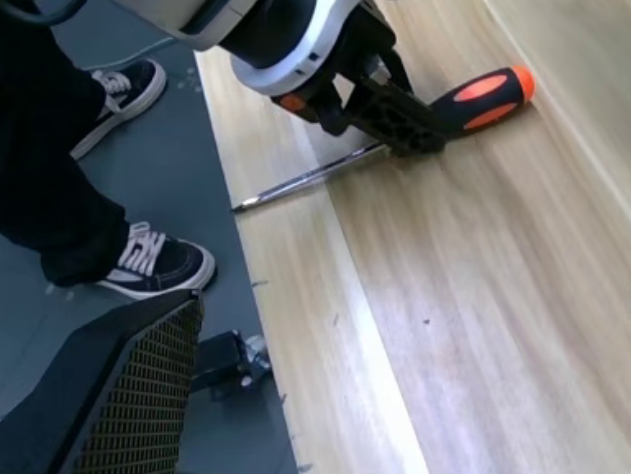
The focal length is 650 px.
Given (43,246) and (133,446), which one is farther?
(43,246)

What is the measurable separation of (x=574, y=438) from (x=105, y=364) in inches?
9.46

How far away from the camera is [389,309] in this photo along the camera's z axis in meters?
0.31

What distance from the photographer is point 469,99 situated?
1.117ft

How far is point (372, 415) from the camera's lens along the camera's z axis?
286 mm

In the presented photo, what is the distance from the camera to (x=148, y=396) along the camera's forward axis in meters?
0.08

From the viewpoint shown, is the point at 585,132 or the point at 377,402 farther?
the point at 585,132

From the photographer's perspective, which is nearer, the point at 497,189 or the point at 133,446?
the point at 133,446

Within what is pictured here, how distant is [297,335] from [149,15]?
0.16 metres

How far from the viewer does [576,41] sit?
37.1 centimetres

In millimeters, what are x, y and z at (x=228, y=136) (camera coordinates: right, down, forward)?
(-52, -60, 394)

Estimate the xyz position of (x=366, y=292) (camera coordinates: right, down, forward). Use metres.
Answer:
(0.025, 0.028, 0.318)

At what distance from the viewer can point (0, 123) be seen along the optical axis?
0.86 m

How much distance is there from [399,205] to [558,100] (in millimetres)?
109

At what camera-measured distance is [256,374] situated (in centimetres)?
94.1

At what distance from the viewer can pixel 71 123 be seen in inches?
48.24

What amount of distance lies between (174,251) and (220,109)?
0.71 metres

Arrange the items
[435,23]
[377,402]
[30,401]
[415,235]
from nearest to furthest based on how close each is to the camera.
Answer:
[30,401] < [377,402] < [415,235] < [435,23]

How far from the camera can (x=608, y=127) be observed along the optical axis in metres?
0.33

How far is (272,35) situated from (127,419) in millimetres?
226

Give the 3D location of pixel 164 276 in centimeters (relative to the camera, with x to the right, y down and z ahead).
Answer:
(-24.5, 6.5, 107.2)

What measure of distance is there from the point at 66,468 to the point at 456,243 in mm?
277

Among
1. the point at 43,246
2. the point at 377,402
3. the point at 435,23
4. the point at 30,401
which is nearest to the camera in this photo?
the point at 30,401
